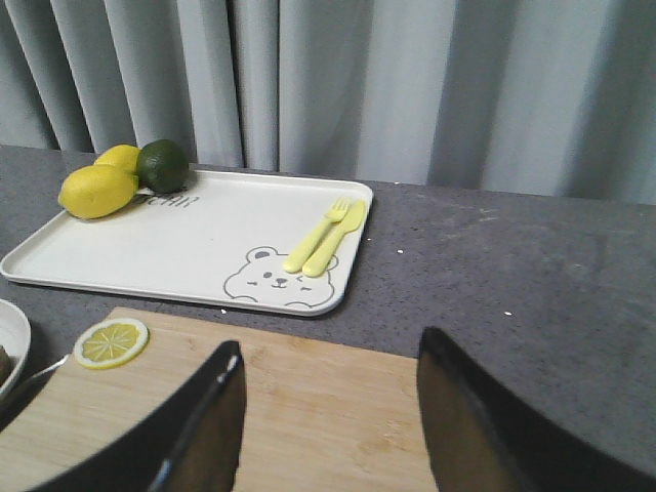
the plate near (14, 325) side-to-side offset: 27.5 centimeters left
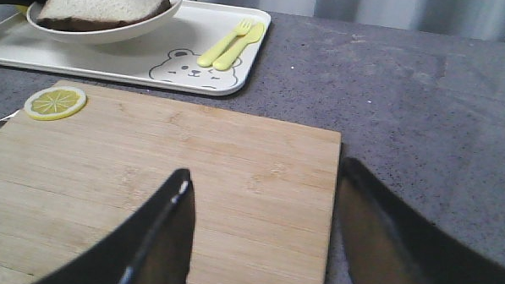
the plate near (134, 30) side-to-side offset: 16.5 centimeters left
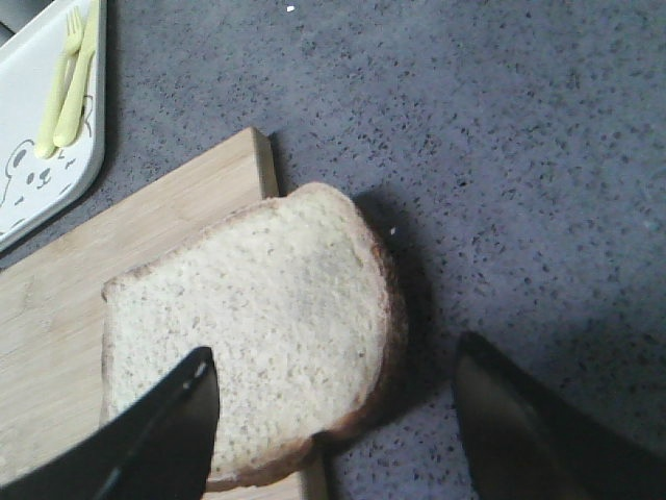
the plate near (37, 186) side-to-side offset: 22.4 centimeters left
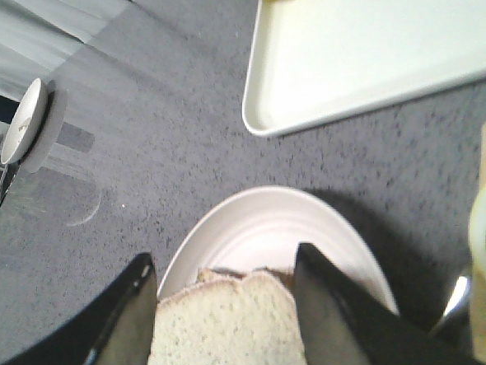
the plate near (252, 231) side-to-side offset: 1.7 centimeters right
